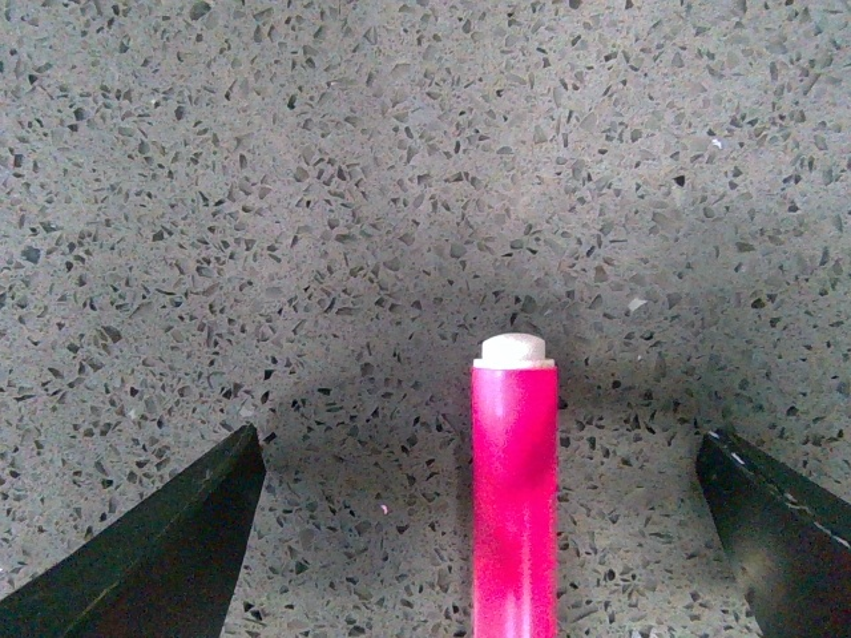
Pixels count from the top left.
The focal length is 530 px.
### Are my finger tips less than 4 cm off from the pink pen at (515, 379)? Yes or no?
yes

